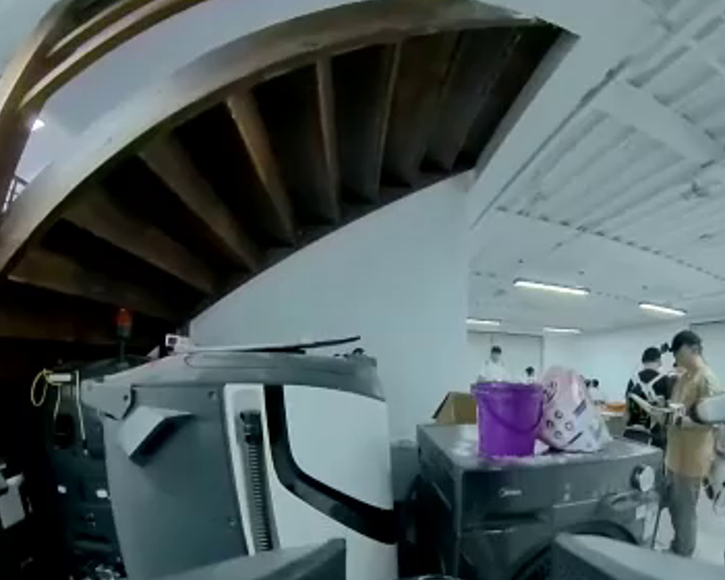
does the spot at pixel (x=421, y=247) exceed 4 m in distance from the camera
No.
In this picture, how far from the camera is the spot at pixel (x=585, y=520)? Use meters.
~0.43 m.
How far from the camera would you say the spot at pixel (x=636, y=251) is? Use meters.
~2.80 m.
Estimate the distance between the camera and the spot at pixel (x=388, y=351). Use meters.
~1.97 m.
